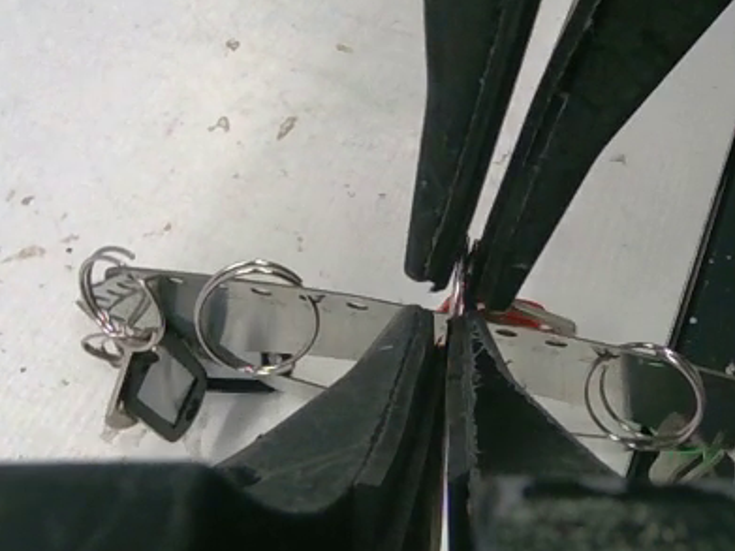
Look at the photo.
Relative to the camera, pixel (388, 540) sits at a depth of 7 centimeters.
The picture puts pixel (281, 130) at a depth of 31 centimeters.
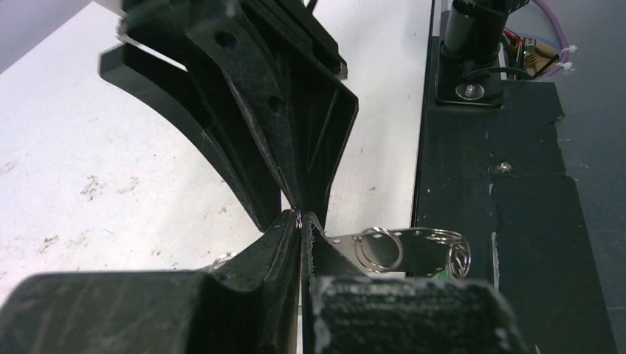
Relative to the camera, pixel (504, 274) sits at a depth of 25 centimeters.
The picture puts pixel (86, 121) at a depth of 44 centimeters.
